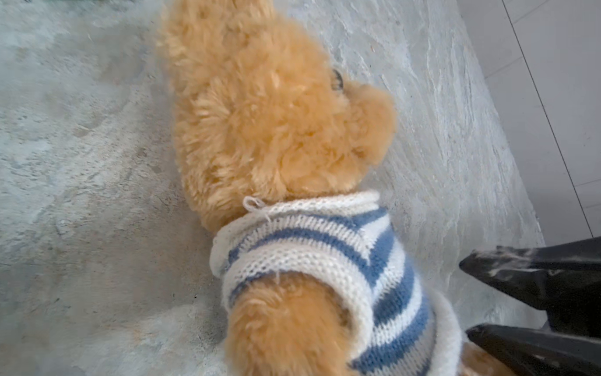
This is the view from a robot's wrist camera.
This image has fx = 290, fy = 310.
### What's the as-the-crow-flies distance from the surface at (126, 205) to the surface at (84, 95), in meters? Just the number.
0.067

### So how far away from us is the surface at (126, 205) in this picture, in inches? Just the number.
6.2

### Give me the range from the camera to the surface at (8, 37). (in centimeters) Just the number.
14.7

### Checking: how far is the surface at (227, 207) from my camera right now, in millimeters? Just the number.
130

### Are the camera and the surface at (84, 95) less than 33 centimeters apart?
Yes.

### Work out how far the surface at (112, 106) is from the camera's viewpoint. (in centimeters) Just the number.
17.2

